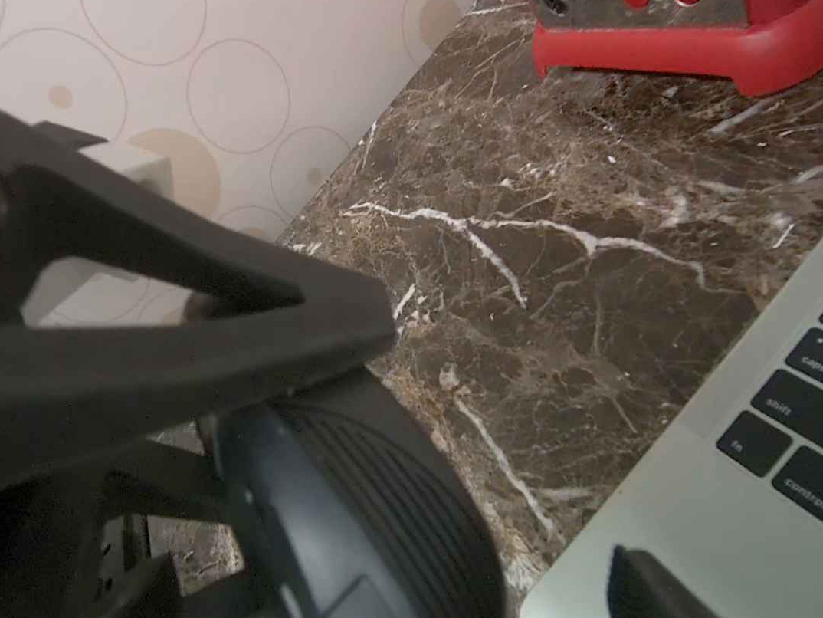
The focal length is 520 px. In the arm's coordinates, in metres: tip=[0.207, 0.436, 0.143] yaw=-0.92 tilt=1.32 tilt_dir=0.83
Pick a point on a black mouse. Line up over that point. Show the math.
Black mouse: pixel (379, 491)
Spot straight below the gripper: (397, 581)
Gap right in the image: about 0.017 m, after correcting for the viewing angle (in raw pixels, the point is left of the landing spot)
Gap up in the image: about 0.001 m
Image right, in the arm's axes = (cos(yaw), sin(yaw)) = (cos(-0.92), sin(-0.92)) = (0.606, -0.796)
Image up, in the arm's axes = (-sin(yaw), cos(yaw)) = (0.796, 0.606)
Move = gap right * image right + gap up * image up = 0.017 * (0.606, -0.796) + 0.001 * (0.796, 0.606) = (0.011, -0.013) m
Goal = tip + move = (0.207, 0.436) + (0.011, -0.013) = (0.218, 0.423) m
Distance to move = sqrt(0.011^2 + (-0.013)^2) = 0.017 m
Lined up before moving (within 0.02 m)? 0.017 < 0.02, so yes
